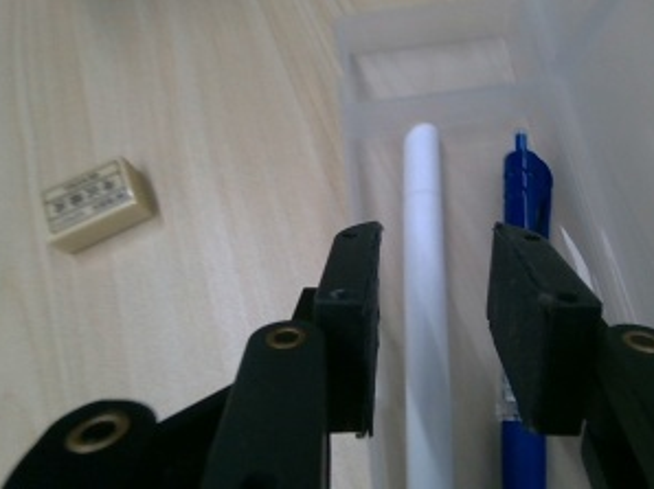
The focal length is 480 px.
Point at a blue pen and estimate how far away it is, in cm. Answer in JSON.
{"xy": [530, 176], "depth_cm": 15.8}
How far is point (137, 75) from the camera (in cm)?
20.1
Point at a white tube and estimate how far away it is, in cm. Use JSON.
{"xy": [429, 417], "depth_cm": 13.1}
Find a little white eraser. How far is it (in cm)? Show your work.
Pixel: (99, 202)
Opposite edges: (81, 174), (108, 236)
Apparent span = √((108 − 81)² + (236 − 174)²) = 68 px
True span ≈ 2.4 cm
Depth = focal length × true span / apparent span = 480 × 2.4 / 68 = 16.9 cm
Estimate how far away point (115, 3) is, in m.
0.219
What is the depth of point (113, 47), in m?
0.208
